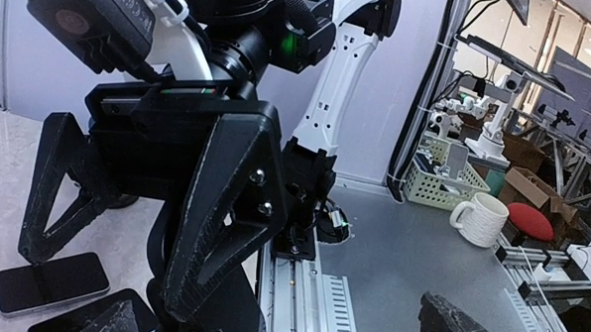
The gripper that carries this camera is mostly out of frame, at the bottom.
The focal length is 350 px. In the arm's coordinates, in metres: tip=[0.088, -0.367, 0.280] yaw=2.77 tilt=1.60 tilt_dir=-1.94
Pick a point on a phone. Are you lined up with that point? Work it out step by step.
Phone: at (28, 288)
Where the gripper would land if lowered vertically: below the picture
Error right in the picture ≈ -0.240 m
Error up in the picture ≈ 0.162 m
Picture right, in the arm's axes = (cos(yaw), sin(yaw)) = (cos(2.77), sin(2.77)) = (-0.932, 0.363)
Picture up, in the arm's axes = (-sin(yaw), cos(yaw)) = (-0.363, -0.932)
Move = error right · picture right + error up · picture up = -0.240 · (-0.932, 0.363) + 0.162 · (-0.363, -0.932) = (0.165, -0.238) m
New position = tip + move = (0.088, -0.367) + (0.165, -0.238) = (0.253, -0.605) m
Distance to move = √(0.165² + (-0.238)²) = 0.290 m
Lined up (within 0.02 m)? 0.290 ≥ 0.02, so no
